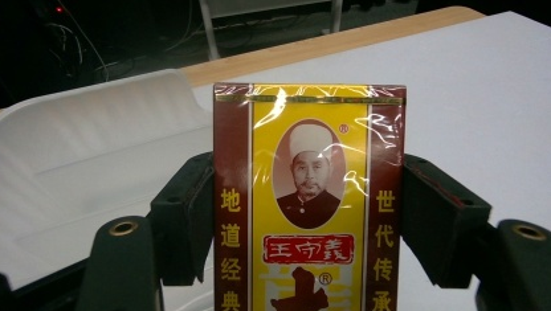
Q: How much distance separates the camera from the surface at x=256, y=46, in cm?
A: 158 cm.
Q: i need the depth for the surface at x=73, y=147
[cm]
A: 22 cm.
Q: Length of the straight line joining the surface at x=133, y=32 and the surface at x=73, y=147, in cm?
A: 136 cm.
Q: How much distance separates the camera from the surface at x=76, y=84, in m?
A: 1.32 m.
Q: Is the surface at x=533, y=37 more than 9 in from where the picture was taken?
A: Yes.
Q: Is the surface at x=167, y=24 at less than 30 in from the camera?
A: No.
